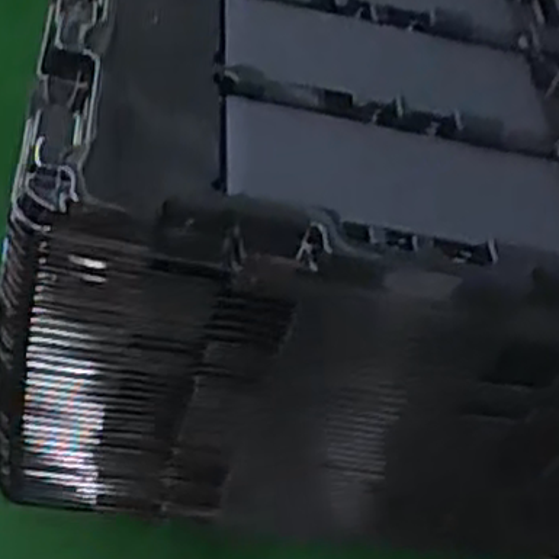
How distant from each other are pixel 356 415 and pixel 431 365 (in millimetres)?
33

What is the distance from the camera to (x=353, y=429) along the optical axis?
0.333 m

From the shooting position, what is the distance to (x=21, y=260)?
0.919 ft

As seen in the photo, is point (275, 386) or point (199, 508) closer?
point (275, 386)

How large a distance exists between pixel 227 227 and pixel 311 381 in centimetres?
5.9

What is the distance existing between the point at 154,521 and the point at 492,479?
11.8 centimetres

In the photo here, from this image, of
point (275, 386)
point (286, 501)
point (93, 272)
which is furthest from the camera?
point (286, 501)

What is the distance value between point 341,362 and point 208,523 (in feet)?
0.335

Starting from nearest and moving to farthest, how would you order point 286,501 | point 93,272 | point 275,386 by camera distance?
point 93,272, point 275,386, point 286,501

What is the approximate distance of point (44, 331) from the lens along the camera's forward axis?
30.2 cm

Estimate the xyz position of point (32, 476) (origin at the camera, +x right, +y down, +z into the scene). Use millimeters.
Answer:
(-86, 69, 356)

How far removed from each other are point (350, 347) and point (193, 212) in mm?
61

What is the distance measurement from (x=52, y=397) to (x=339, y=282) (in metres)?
0.102

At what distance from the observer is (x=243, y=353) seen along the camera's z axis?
30.4 cm

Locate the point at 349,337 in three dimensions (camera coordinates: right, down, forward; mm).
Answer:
(19, 17, 299)

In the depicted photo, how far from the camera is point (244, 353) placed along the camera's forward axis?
0.997 feet

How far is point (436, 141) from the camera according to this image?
34.3 cm

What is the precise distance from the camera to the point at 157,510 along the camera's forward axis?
0.369m

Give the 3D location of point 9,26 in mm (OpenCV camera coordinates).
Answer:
(-144, -134, 554)

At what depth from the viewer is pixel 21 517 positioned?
36.5 cm

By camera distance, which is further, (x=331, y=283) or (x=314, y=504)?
(x=314, y=504)

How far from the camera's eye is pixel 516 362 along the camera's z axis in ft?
1.011

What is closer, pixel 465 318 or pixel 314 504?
pixel 465 318
